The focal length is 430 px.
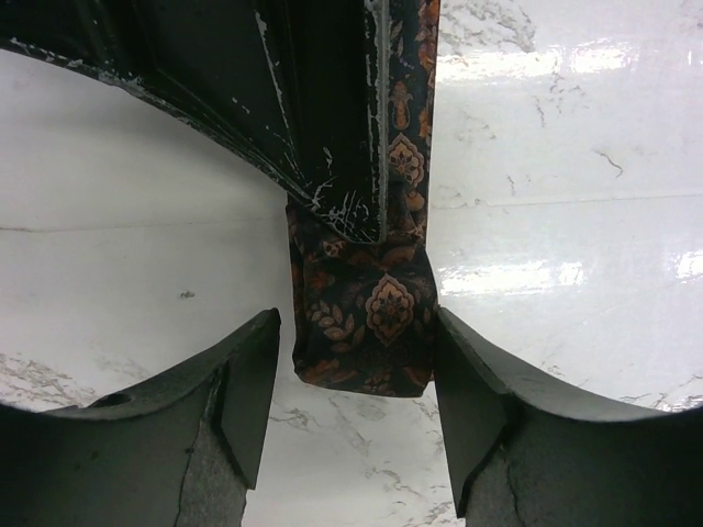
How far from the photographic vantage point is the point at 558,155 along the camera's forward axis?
0.15m

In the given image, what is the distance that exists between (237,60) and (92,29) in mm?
29

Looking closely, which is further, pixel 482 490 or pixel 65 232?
pixel 65 232

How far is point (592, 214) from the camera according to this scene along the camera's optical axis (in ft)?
0.52

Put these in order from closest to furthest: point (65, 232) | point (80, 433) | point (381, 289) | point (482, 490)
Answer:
1. point (80, 433)
2. point (482, 490)
3. point (381, 289)
4. point (65, 232)

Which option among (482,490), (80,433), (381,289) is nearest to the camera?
(80,433)

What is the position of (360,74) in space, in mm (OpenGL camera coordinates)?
(1, 44, -98)

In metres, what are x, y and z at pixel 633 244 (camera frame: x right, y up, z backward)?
(0.103, 0.008, -0.160)

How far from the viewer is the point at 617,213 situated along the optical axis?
15.7 centimetres

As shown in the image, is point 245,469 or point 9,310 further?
point 9,310

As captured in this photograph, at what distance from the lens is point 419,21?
134mm

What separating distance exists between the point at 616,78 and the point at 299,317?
0.14m

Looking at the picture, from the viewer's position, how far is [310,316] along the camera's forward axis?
0.13 m

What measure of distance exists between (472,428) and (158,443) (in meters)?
0.07

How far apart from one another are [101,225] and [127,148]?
30 mm

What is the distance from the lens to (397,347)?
13.4 cm

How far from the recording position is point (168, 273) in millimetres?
162

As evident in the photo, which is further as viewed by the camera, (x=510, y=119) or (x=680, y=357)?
(x=680, y=357)

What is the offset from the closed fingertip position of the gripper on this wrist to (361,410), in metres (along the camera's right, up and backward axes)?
(0.003, -0.040, -0.026)

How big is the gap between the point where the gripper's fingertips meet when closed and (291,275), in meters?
0.03

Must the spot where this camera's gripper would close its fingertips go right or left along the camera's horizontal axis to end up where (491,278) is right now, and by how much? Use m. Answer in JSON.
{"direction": "right", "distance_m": 0.052}

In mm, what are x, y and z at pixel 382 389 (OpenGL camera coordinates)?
(8, -40, -140)

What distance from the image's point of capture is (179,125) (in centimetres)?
15.0

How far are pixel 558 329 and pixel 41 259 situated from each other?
0.657 feet

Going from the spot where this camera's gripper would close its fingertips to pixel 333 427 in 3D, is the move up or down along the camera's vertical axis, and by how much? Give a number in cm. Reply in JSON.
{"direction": "down", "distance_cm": 4.8}

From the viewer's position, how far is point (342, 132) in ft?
0.36

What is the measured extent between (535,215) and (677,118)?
5.8cm
